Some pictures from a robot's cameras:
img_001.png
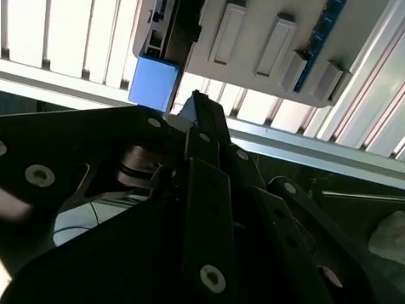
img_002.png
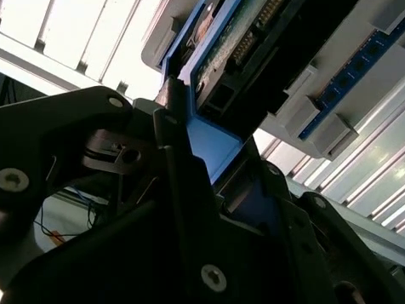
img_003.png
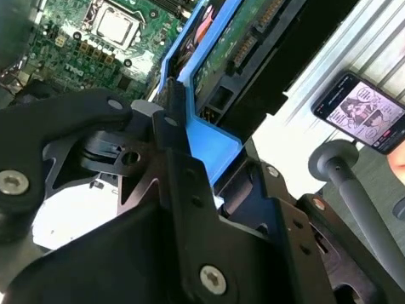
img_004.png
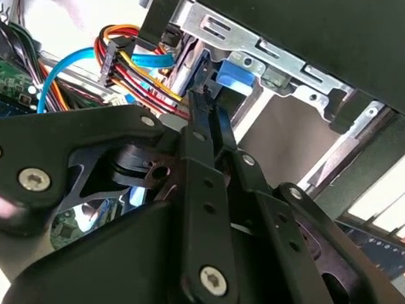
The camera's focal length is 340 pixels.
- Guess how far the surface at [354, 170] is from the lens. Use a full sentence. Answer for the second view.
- The surface at [354, 170] has a depth from the camera of 37 cm.
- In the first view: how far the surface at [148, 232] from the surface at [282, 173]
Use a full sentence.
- Measured in 3D, the distance from the surface at [148, 232] to the surface at [282, 173] is 140 cm.
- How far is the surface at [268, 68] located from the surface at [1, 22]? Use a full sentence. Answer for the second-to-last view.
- The Euclidean distance from the surface at [268, 68] to the surface at [1, 22] measures 32 cm.
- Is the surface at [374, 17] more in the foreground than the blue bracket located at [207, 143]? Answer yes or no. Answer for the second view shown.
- no
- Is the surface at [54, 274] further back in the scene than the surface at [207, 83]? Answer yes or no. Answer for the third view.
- no
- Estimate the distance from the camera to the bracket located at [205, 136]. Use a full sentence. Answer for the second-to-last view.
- The bracket located at [205, 136] is at a depth of 13 cm.
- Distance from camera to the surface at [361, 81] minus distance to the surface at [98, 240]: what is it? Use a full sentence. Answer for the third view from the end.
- The surface at [361, 81] sits deeper in the scene than the surface at [98, 240], by 24 cm.
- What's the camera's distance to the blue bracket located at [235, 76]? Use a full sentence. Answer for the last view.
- The blue bracket located at [235, 76] appears at a camera distance of 15 cm.
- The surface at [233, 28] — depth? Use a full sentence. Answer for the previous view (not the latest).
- The surface at [233, 28] sits 13 cm from the camera.
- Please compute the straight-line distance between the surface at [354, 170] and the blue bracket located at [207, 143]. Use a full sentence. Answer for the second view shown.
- The vector from the surface at [354, 170] to the blue bracket located at [207, 143] has a length of 29 cm.
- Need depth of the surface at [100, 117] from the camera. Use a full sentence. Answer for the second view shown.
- The camera is separated from the surface at [100, 117] by 10 cm.
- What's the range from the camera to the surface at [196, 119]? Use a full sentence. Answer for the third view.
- Looking through the camera, the surface at [196, 119] is about 13 cm away.
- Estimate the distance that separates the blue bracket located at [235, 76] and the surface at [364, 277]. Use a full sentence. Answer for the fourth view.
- The actual distance between the blue bracket located at [235, 76] and the surface at [364, 277] is close to 9 cm.
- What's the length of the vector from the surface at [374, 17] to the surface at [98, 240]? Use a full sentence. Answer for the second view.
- A string stretched from the surface at [374, 17] to the surface at [98, 240] would measure 28 cm.
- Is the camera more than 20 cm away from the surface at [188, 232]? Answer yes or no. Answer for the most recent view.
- no
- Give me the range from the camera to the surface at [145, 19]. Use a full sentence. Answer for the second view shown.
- The estimated depth of the surface at [145, 19] from the camera is 27 cm.
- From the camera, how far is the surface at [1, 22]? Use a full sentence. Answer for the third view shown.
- The surface at [1, 22] is at a depth of 32 cm.
